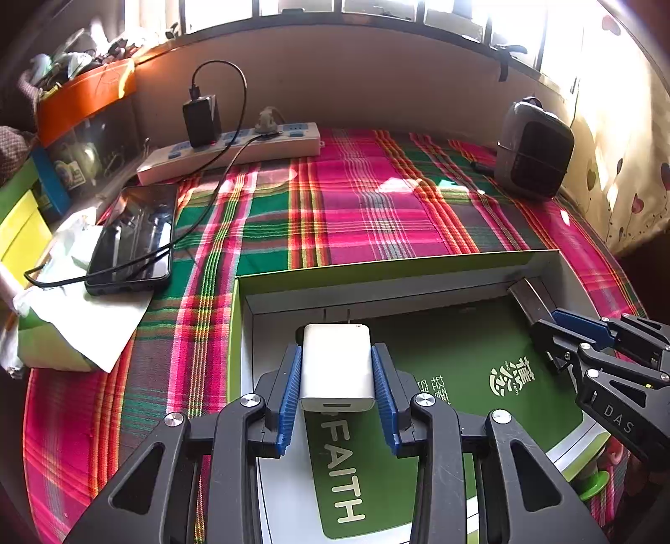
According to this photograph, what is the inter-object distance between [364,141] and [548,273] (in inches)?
11.86

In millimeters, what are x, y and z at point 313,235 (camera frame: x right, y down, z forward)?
(-16, -38, 197)

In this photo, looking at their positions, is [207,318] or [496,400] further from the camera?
[207,318]

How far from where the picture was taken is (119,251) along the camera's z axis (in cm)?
15.1

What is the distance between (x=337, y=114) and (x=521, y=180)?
1.037ft

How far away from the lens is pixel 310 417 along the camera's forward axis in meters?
0.114

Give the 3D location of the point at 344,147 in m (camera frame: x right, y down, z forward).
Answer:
(0.014, -0.188, 0.317)

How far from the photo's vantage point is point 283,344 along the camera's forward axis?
0.456ft

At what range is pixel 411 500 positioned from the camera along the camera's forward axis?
0.087 meters

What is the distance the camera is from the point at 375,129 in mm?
401

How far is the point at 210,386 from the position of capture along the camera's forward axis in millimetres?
123

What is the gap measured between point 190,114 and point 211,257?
216 mm

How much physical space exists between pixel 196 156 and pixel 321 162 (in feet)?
0.522

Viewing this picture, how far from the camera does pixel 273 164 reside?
27.6 cm

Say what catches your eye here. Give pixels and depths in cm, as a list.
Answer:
- bar [529,297]: 15.2 cm
- phone [134,238]: 16.6 cm
- green printed card [460,356]: 13.7 cm
- power strip [235,152]: 27.0 cm
- plaid cloth [356,209]: 22.1 cm
- open green-rimmed box [377,272]: 13.9 cm

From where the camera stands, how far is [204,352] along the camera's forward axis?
135 mm

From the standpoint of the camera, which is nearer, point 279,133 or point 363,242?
point 363,242

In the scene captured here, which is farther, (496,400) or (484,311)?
(484,311)
